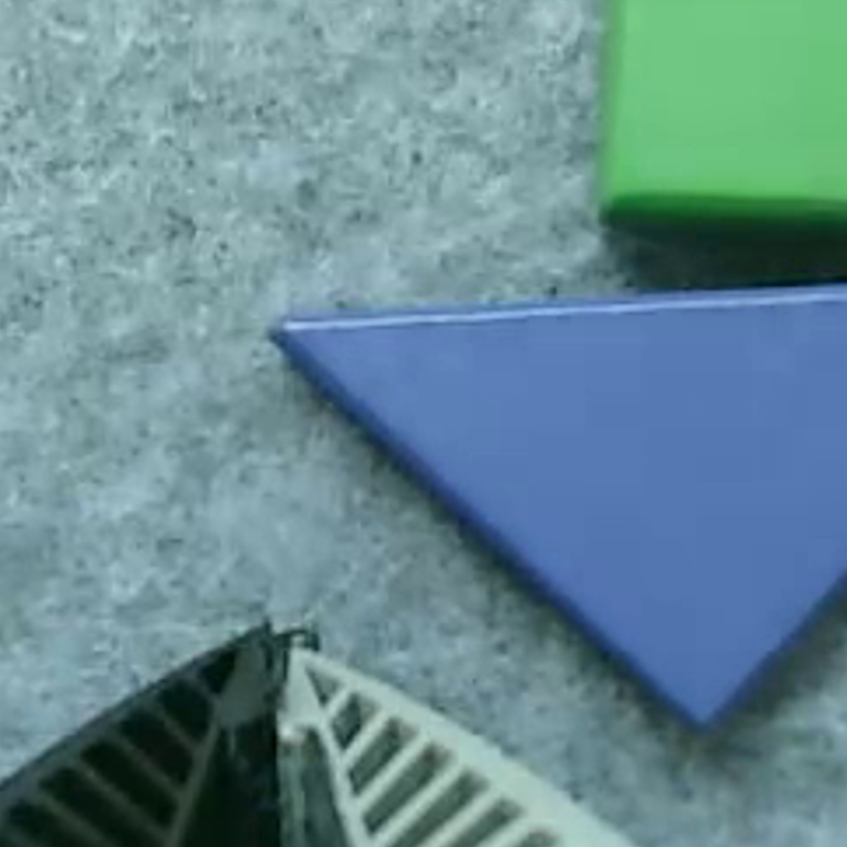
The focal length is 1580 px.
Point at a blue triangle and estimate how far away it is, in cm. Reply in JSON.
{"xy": [691, 460], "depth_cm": 11.6}
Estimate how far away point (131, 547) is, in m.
0.129
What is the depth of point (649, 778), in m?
0.125
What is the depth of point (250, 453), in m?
0.129
